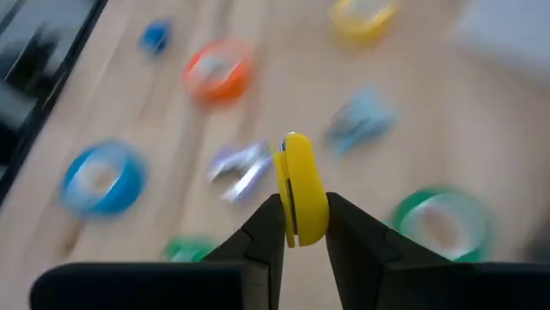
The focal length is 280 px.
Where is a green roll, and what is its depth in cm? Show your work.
Position in the image: (440, 218)
Edge pixels: (405, 199), (489, 243)
Apparent size = sqrt((489 - 405)**2 + (243 - 199)**2) = 95 px
Real size ~ 7.5 cm
Depth = focal length * real size / apparent size = 280 * 7.5 / 95 = 22.1 cm
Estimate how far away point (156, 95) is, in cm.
30.9
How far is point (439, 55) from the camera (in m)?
0.295
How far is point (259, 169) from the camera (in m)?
0.243
